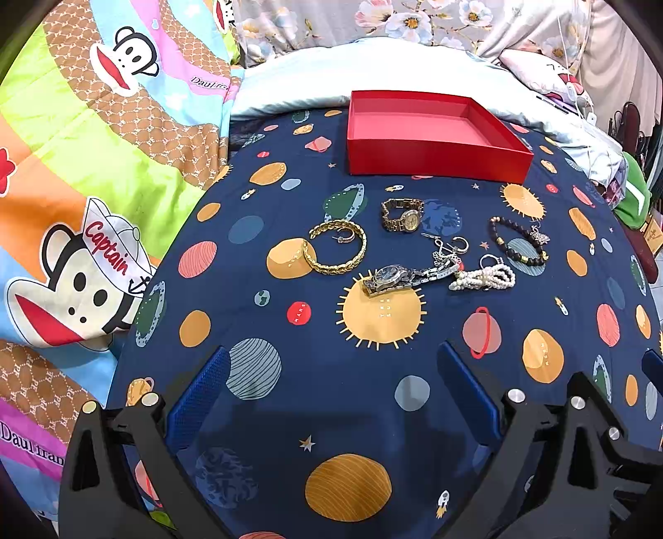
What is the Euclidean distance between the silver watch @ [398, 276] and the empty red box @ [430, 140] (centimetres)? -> 16.4
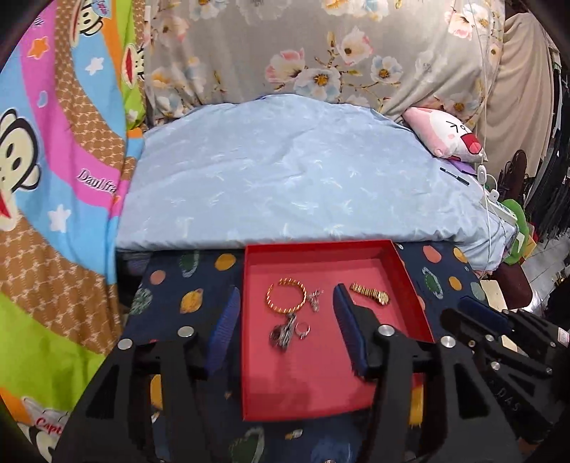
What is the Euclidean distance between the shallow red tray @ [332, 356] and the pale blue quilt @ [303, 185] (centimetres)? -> 34.0
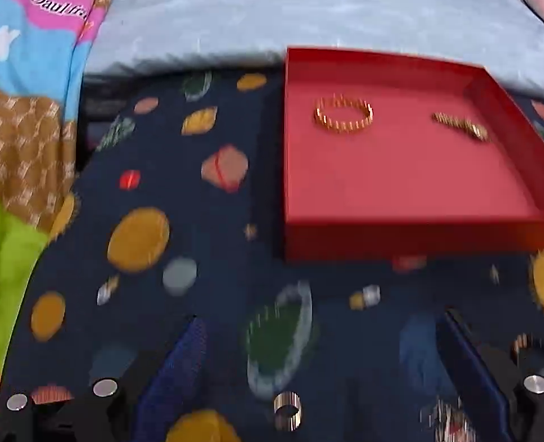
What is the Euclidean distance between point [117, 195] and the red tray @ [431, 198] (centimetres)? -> 27.0
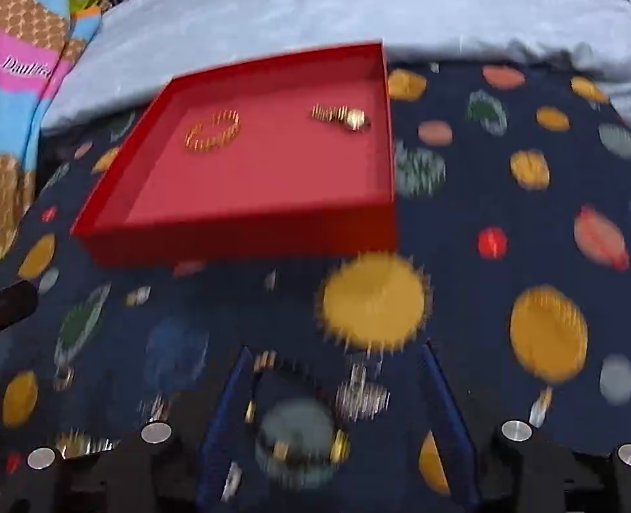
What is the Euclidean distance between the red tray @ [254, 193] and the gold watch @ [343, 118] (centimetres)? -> 11.0
